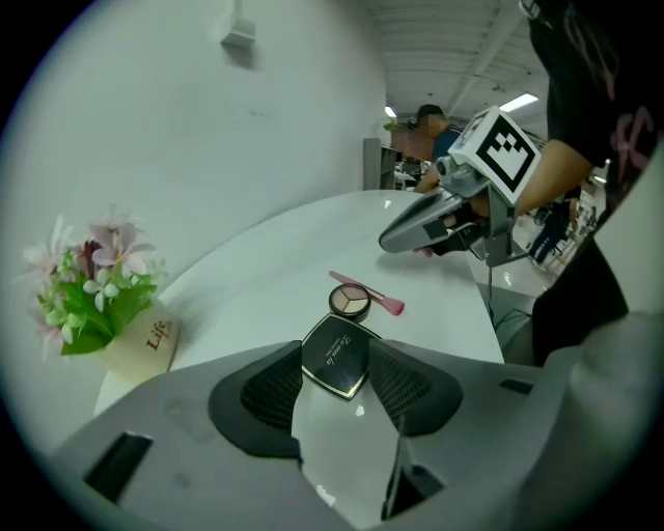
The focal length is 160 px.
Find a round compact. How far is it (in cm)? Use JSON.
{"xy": [349, 299], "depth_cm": 17.6}
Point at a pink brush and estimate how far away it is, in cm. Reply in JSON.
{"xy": [395, 307], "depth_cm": 17.2}
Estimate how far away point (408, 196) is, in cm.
58.4
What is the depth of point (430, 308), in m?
0.172
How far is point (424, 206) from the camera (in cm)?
18.4
